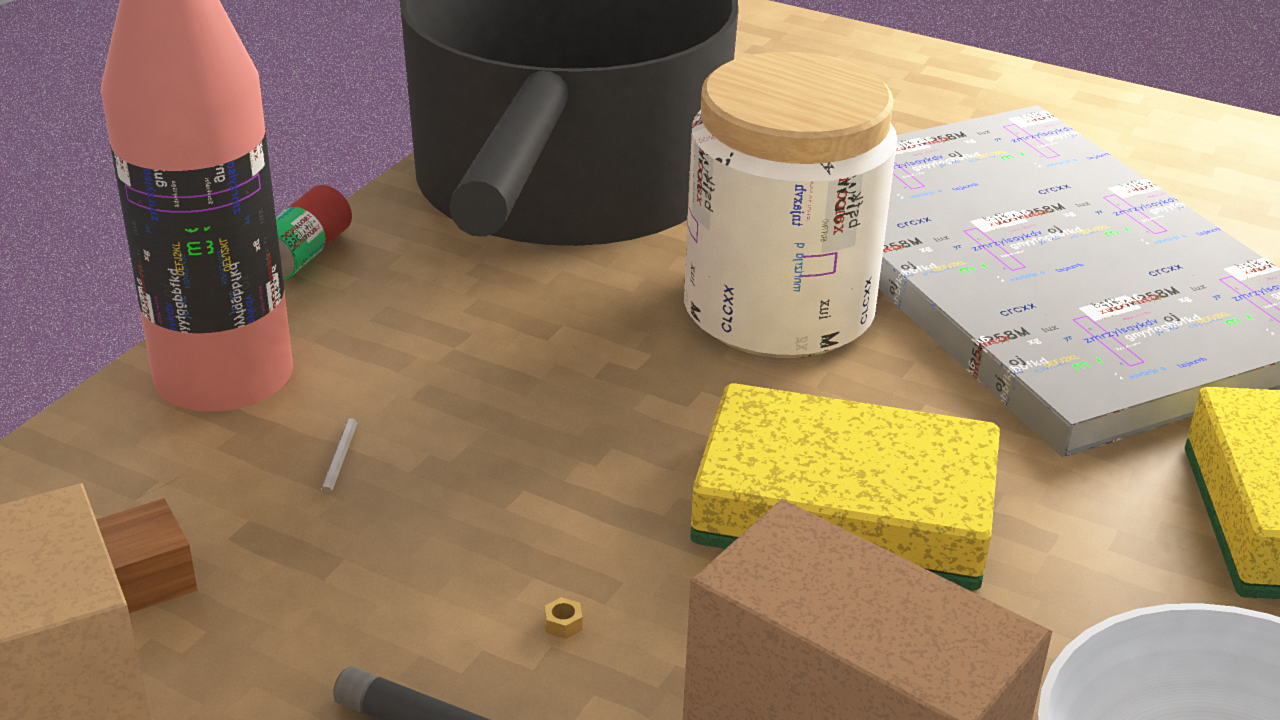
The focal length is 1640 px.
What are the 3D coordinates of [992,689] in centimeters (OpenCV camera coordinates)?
(9.6, 9.0, 44.9)

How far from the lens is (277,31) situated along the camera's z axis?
3010mm

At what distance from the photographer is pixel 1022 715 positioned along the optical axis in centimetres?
47.8

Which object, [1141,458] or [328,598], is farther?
[1141,458]

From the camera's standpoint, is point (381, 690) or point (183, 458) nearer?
point (381, 690)

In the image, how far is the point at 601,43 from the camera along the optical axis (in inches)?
36.38

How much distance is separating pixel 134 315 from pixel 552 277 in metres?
1.583

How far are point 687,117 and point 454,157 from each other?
0.116 meters

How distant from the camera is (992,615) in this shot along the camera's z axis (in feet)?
1.551

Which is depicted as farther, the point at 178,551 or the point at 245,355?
the point at 245,355

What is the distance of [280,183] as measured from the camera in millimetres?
2544

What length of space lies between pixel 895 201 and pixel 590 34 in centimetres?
21.2

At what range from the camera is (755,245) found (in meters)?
0.701

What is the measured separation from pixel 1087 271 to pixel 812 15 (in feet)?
1.149

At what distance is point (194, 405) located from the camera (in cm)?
69.3

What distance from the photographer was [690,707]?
1.677 ft

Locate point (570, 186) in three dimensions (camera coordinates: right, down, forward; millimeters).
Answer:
(-34, -84, 793)

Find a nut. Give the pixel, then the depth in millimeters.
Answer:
(563, 610), 596 millimeters

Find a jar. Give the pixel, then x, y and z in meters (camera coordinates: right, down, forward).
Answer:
[788, 203], at (0.062, -0.065, 0.685)
